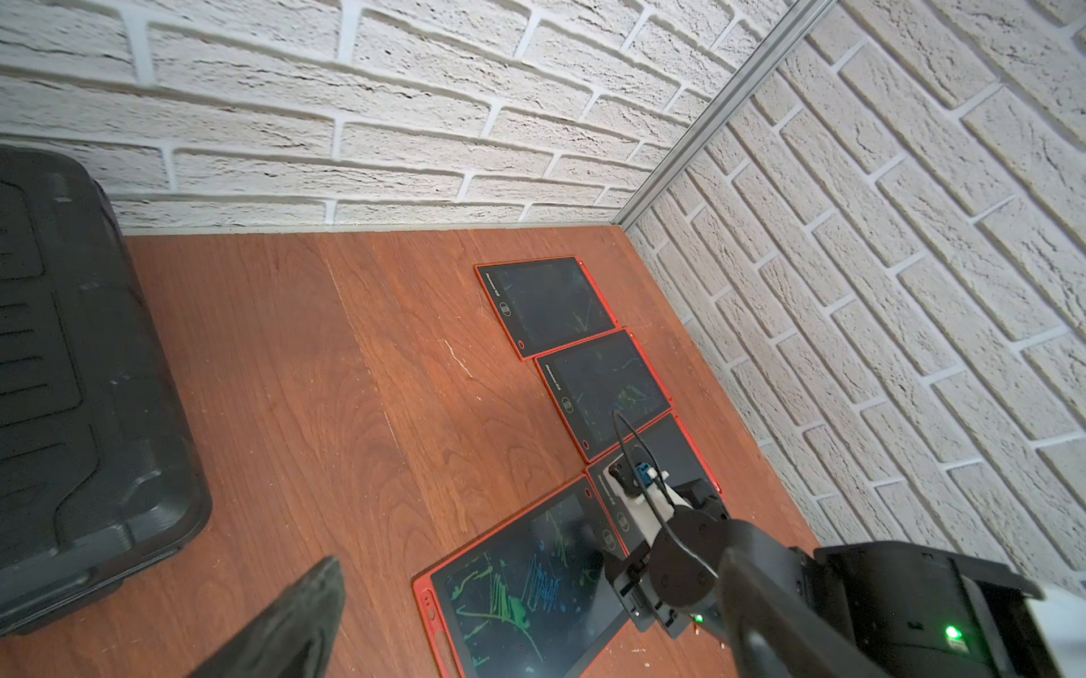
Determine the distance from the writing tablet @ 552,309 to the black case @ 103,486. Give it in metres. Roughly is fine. about 0.45 metres
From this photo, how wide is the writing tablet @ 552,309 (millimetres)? about 139 millimetres
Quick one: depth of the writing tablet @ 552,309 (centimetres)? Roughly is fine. about 56 centimetres
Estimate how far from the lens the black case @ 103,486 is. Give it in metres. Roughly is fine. about 0.20 metres
